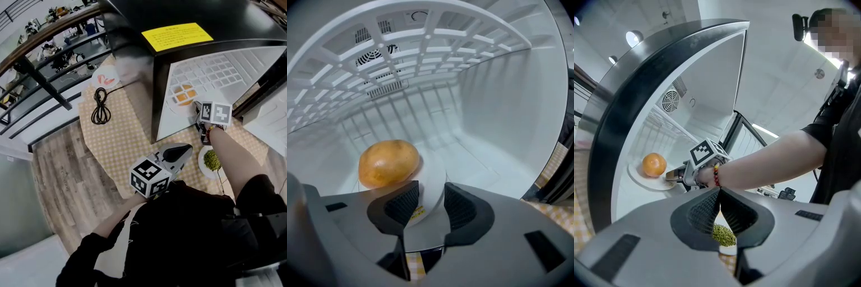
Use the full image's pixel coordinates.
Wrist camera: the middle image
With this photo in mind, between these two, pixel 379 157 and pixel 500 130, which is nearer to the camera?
pixel 379 157

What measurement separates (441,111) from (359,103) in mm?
198

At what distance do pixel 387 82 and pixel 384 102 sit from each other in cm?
5.3

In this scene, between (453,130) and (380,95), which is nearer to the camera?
(380,95)

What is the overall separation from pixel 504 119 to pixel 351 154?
1.186 feet

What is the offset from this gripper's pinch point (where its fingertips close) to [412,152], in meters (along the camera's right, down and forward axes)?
(-0.019, -0.038, 0.008)

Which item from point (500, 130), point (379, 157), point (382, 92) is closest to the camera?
point (379, 157)

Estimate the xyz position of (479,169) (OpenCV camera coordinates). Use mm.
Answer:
(82, 44, 127)

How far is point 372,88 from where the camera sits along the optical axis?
12.8 cm

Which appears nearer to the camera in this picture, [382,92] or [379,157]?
[379,157]

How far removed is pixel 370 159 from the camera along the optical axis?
0.090 metres

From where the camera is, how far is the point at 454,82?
0.178 m

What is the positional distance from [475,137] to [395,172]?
7.42 inches

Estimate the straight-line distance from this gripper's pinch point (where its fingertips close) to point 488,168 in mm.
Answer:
105

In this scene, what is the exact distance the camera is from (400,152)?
0.346ft

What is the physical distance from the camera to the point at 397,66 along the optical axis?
0.263ft

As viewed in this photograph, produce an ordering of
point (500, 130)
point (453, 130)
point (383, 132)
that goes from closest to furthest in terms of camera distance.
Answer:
point (500, 130) → point (383, 132) → point (453, 130)

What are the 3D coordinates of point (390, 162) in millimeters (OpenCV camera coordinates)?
(-48, 23, 94)

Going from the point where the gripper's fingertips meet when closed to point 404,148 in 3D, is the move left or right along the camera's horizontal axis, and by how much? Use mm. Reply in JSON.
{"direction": "left", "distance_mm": 29}

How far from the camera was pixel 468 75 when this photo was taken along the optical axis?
0.446ft

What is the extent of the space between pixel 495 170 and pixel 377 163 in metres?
0.169

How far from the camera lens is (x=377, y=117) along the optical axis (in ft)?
0.581

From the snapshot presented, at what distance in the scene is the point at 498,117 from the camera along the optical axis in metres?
0.117

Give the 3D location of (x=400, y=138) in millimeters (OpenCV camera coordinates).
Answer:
(-78, -14, 213)

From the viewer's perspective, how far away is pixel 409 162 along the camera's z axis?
0.353ft

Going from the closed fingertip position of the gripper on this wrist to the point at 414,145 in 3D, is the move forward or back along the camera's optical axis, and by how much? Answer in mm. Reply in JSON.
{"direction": "forward", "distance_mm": 119}

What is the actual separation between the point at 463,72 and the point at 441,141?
0.576 feet
